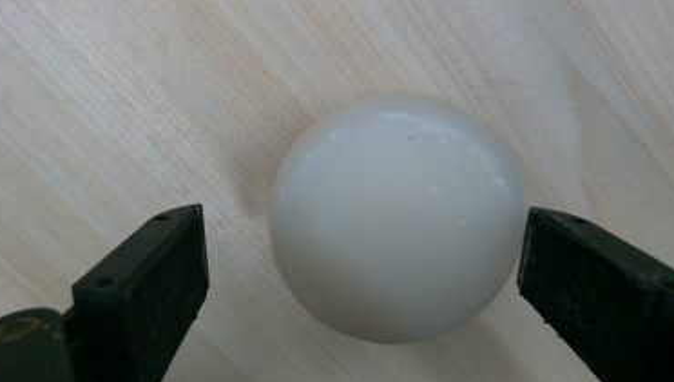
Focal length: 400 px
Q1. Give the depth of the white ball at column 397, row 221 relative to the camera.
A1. 96 millimetres

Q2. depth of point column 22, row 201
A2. 129 millimetres

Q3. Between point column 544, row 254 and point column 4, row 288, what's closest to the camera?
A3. point column 544, row 254

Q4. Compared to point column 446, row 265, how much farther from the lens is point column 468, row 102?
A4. 26 millimetres

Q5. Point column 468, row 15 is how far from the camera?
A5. 119 millimetres

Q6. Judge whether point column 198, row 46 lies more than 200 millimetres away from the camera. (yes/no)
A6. no

